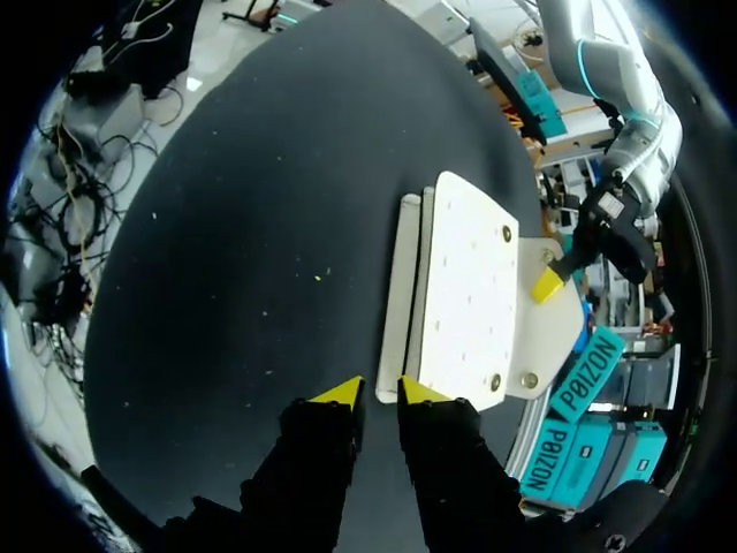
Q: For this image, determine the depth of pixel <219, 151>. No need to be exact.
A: 12cm
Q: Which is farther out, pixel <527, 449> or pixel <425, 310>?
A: pixel <527, 449>
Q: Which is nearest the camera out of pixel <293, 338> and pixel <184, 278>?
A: pixel <184, 278>
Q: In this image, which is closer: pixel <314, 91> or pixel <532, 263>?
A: pixel <314, 91>
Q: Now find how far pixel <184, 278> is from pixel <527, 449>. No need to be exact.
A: 106cm
